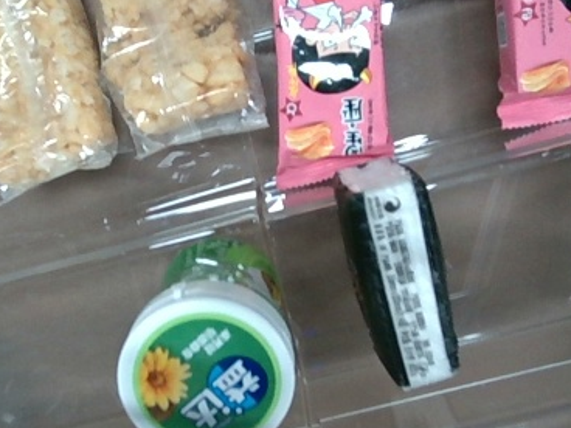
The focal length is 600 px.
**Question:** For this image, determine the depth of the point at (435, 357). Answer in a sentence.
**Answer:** The distance from the camera to the point at (435, 357) is 211 millimetres.

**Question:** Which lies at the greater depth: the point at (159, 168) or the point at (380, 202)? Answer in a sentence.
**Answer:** Of the point at (159, 168) and the point at (380, 202), the more distant from the viewpoint is the point at (159, 168).

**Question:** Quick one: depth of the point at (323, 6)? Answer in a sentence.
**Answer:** The point at (323, 6) has a depth from the camera of 262 millimetres.

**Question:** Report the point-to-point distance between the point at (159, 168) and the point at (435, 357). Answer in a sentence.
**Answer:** The distance separating the point at (159, 168) and the point at (435, 357) is roughly 189 millimetres.

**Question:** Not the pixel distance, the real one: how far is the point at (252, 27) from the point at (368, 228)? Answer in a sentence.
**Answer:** A straight line from the point at (252, 27) to the point at (368, 228) would be 146 millimetres long.

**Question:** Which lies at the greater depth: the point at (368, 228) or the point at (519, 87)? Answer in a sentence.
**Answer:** Between the point at (368, 228) and the point at (519, 87), the greater distance from the camera belongs to the point at (519, 87).

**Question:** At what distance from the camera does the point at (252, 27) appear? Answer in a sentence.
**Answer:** The camera depth at the point at (252, 27) is 301 millimetres.

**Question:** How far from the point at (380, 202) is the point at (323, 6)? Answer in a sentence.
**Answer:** The segment joining the point at (323, 6) and the point at (380, 202) has a length of 106 millimetres.

